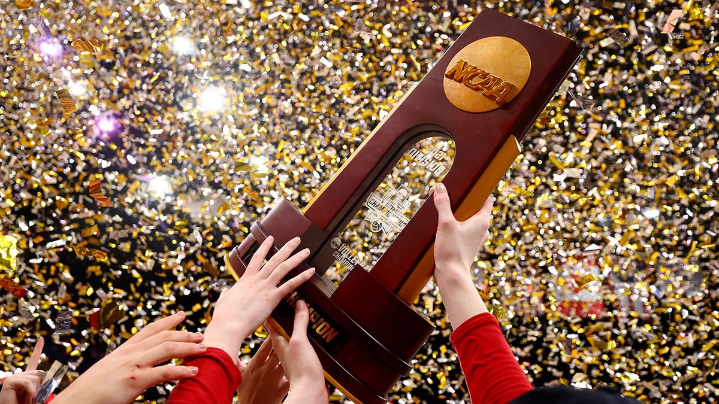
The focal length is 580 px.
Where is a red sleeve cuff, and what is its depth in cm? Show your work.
Location: (474, 325)
Endpoints: (449, 336), (495, 317)
Size in pixels = sqrt((495 - 449)**2 + (336 - 317)**2) = 50 px
True size ~ 6.9 cm
Depth = focal length * true size / size in pixels = 580 * 6.9 / 50 = 80.0 cm
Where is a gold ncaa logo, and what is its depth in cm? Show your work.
Location: (486, 74)
Endpoints: (447, 97), (526, 51)
Size in pixels = sqrt((526 - 447)**2 + (97 - 51)**2) = 91 px
True size ~ 13.9 cm
Depth = focal length * true size / size in pixels = 580 * 13.9 / 91 = 88.6 cm
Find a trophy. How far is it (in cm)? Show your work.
Location: (484, 152)
Endpoints: (314, 348), (527, 23)
Size in pixels = sqrt((527 - 314)**2 + (348 - 23)**2) = 389 px
True size ~ 58.6 cm
Depth = focal length * true size / size in pixels = 580 * 58.6 / 389 = 87.4 cm
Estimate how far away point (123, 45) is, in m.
1.27
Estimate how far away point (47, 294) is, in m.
1.19
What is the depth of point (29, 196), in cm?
123.0
